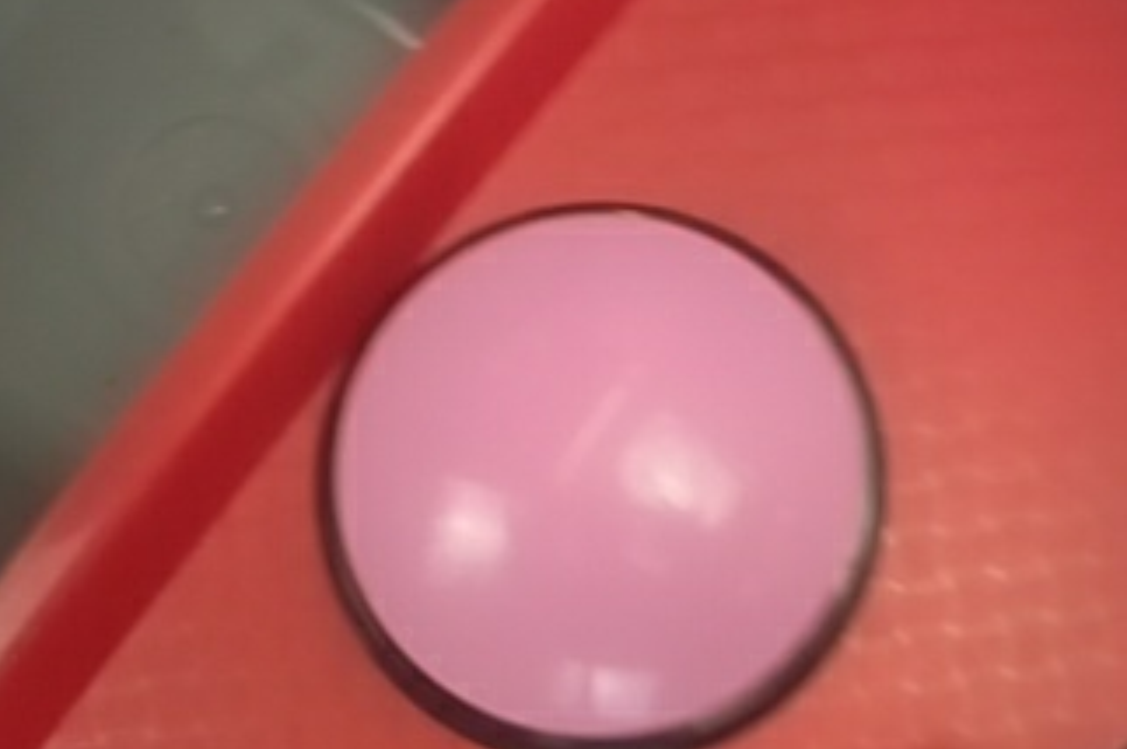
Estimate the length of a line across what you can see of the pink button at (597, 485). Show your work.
Physical size ≈ 7.2 cm
Edges: (385, 315), (814, 658)
Apparent size = √((814 − 385)² + (658 − 315)²) = 549 px
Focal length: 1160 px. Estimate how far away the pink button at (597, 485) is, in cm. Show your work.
Distance from the camera = focal length × physical size / apparent size = 1160 × 7.2 / 549 = 15.2 cm
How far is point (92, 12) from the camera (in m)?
0.236
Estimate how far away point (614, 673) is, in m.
0.150
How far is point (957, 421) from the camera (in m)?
0.186
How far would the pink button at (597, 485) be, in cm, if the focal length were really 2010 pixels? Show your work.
Distance from the camera = focal length × physical size / apparent size = 2010 × 7.2 / 549 = 26.4 cm
